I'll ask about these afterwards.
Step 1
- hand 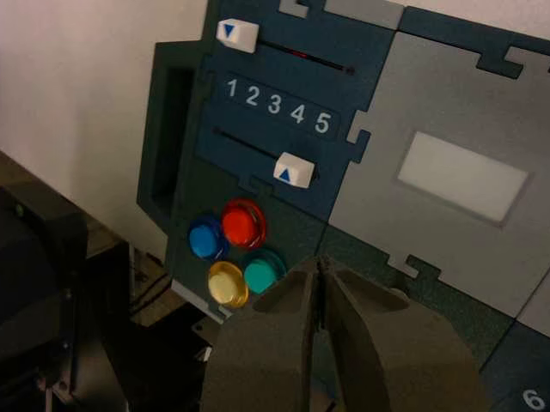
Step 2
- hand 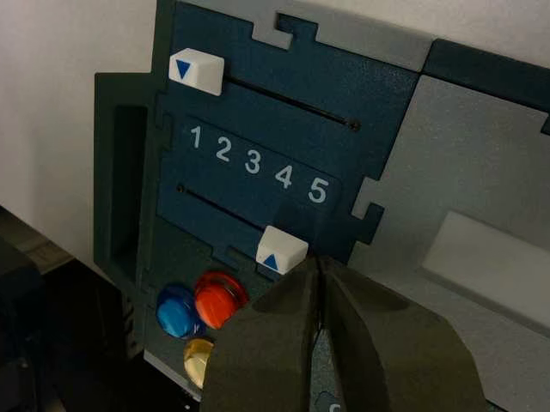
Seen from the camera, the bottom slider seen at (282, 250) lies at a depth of 13.9 cm.
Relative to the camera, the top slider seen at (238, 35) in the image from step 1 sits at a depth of 18.1 cm.
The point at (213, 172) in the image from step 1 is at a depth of 23.1 cm.
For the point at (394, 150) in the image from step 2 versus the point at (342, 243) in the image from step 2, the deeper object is the point at (342, 243) in the image from step 2.
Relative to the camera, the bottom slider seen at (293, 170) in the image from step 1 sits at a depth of 18.3 cm.
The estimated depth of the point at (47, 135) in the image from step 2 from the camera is 36.5 cm.
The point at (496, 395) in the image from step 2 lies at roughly 12.6 cm from the camera.
